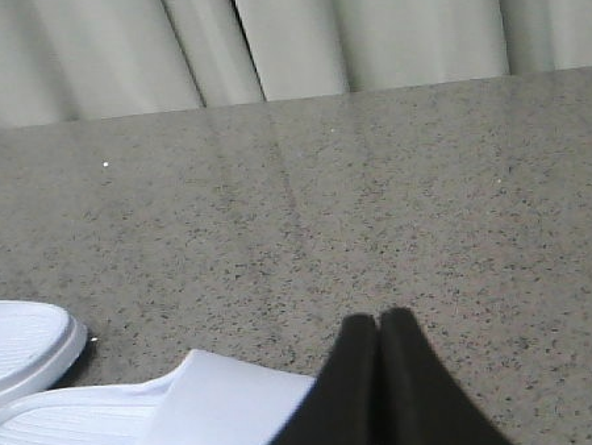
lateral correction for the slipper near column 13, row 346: left
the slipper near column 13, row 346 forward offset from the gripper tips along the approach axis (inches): 8.8
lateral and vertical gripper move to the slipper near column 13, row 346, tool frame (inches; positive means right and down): [-8.2, 5.8]
